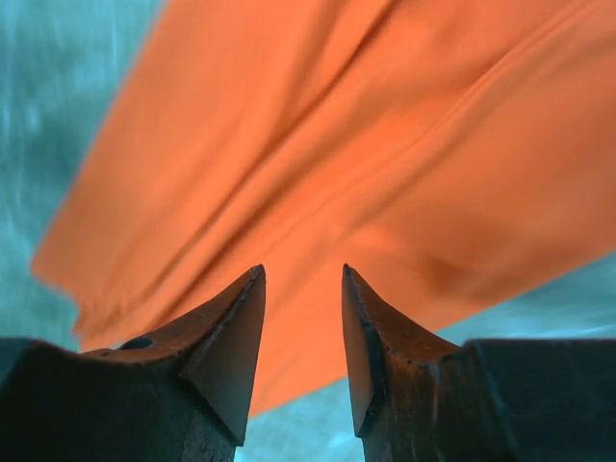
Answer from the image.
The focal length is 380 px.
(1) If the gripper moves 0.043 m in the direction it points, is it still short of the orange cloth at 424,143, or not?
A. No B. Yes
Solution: B.
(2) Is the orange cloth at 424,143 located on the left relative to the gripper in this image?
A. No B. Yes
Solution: A.
